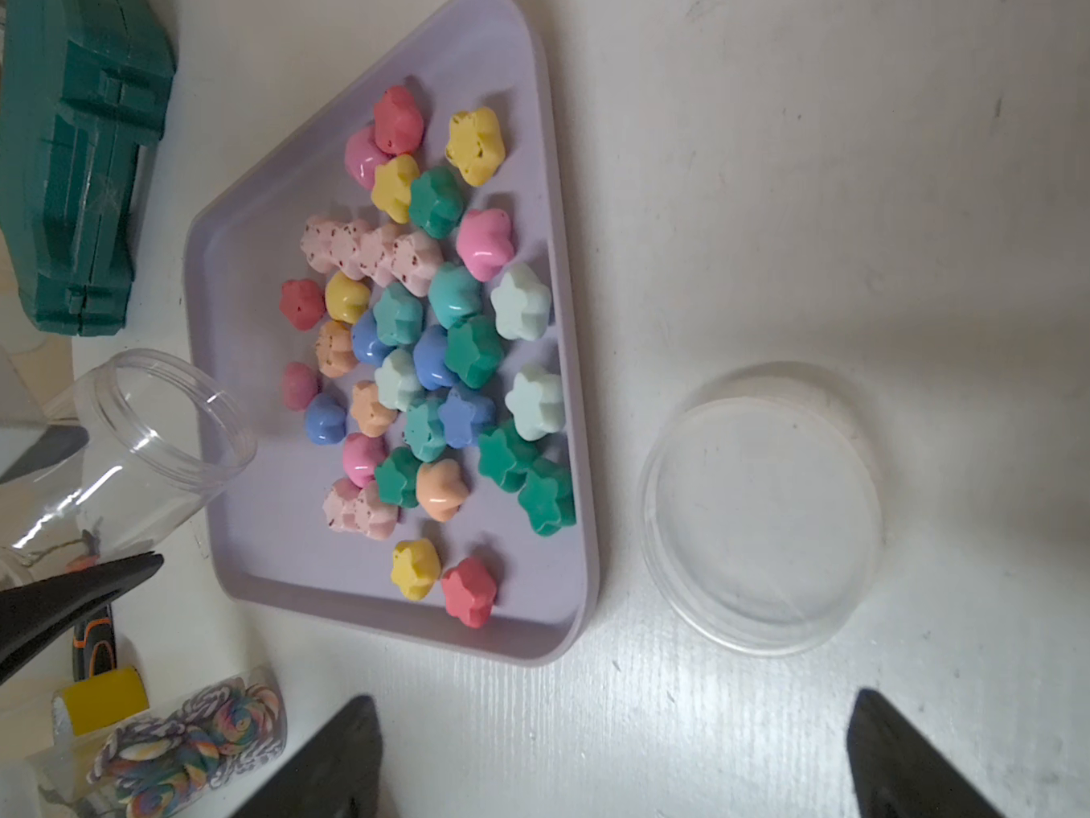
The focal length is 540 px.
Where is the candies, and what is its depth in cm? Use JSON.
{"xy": [434, 348], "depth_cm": 21.3}
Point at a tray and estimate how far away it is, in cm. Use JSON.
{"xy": [567, 618], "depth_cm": 19.5}
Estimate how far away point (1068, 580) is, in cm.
11.6
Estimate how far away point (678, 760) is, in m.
0.173
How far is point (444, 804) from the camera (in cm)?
24.5
